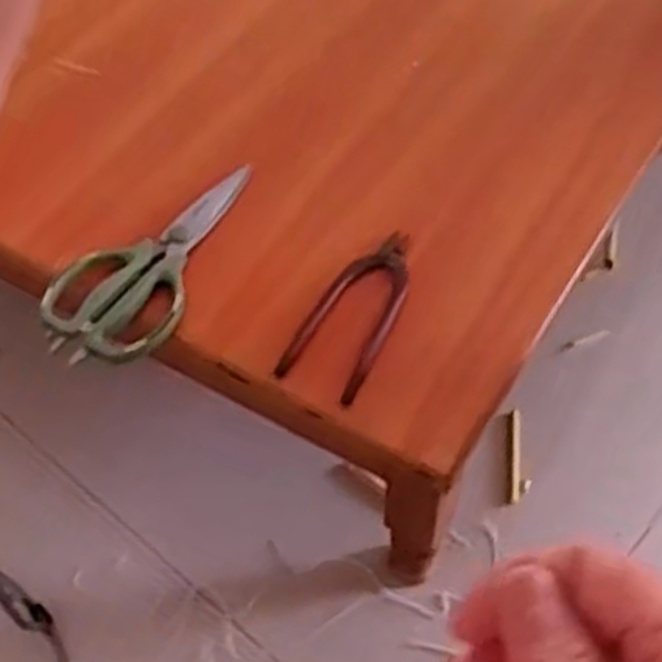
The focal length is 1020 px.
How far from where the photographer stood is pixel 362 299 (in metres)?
0.717

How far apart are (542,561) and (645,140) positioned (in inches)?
25.20

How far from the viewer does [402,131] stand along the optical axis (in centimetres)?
84.2

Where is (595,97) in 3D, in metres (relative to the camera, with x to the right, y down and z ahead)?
(0.225, -0.199, 0.856)

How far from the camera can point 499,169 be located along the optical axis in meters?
0.807

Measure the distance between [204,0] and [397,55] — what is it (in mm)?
191

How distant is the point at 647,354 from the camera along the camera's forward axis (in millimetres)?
972

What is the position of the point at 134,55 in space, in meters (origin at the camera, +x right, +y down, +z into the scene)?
(-0.171, -0.241, 0.891)

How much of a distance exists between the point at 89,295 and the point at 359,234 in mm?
202

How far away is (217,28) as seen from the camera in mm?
914

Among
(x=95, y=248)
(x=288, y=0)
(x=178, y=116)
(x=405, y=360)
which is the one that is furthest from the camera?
(x=288, y=0)

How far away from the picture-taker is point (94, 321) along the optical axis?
69.7 centimetres

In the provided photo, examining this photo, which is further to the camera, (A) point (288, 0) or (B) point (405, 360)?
(A) point (288, 0)

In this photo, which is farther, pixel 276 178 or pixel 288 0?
pixel 288 0

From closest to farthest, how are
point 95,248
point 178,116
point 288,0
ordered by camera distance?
point 95,248 < point 178,116 < point 288,0

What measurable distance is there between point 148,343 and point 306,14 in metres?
0.393

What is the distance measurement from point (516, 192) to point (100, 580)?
460mm

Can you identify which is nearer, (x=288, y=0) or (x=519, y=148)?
(x=519, y=148)

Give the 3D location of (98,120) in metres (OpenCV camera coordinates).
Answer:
(-0.190, -0.172, 0.837)

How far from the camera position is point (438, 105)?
86.0 cm

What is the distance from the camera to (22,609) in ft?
2.613

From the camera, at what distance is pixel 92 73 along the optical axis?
2.854 feet

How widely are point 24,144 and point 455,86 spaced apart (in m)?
0.362
